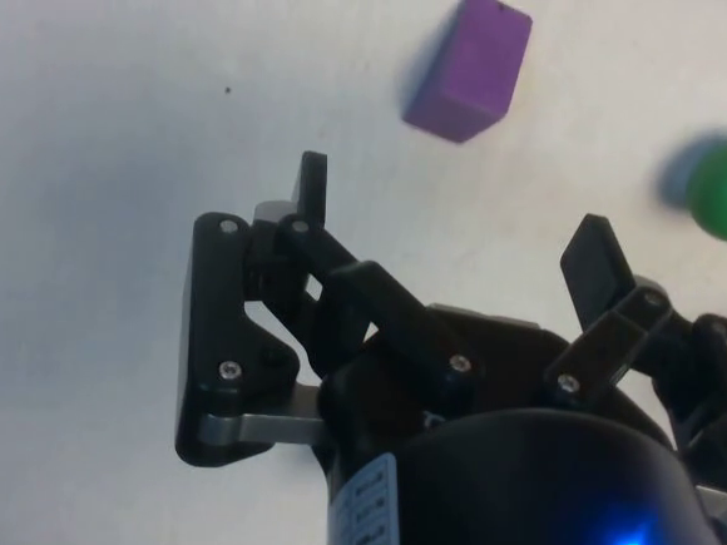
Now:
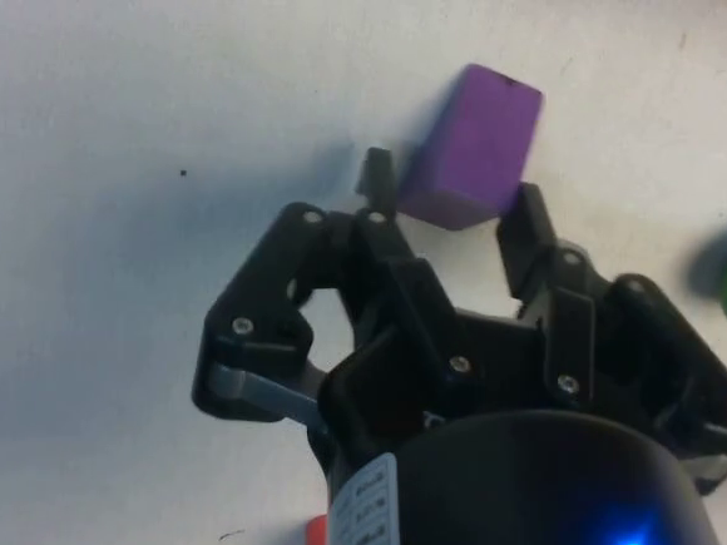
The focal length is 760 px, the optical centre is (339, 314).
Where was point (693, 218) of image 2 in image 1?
[662, 132]
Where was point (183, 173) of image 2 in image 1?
[228, 91]
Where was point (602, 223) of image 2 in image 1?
[583, 136]
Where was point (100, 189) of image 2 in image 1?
[158, 105]
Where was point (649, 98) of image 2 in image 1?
[618, 21]
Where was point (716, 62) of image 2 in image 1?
out of view
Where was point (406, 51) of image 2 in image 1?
out of view
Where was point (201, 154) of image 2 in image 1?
[241, 73]
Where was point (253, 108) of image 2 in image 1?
[285, 31]
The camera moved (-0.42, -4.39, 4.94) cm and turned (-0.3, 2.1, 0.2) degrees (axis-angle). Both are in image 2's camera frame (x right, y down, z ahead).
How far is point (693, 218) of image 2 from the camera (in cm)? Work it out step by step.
Match in image 1: (662, 132)
Lens distortion: small
Corrected for the turn = (662, 132) rotated by (0.3, -2.1, -0.2) degrees = (629, 129)
Parallax in y = 129 − 218 = -89 px
Pixels from centre = 129 − 314 = -185 px
Depth = (focal length × move down − pixels from centre × move ahead) ÷ parallax = (760 × (-4.39) − (-185) × 4.94) ÷ (-89) = (-3336.4 − (-913.9)) ÷ (-89) = -2422.5 ÷ (-89) = 27.2 cm
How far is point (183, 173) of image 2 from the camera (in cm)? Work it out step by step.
Match in image 1: (228, 91)
Lens distortion: small
Corrected for the turn = (228, 91) rotated by (0.3, -2.1, -0.2) degrees = (198, 86)
Parallax in y = 86 − 173 = -87 px
Pixels from centre = 86 − 314 = -228 px
Depth = (focal length × move down − pixels from centre × move ahead) ÷ parallax = (760 × (-4.39) − (-228) × 4.94) ÷ (-87) = (-3336.4 − (-1126.32)) ÷ (-87) = -2210.08 ÷ (-87) = 25.4 cm
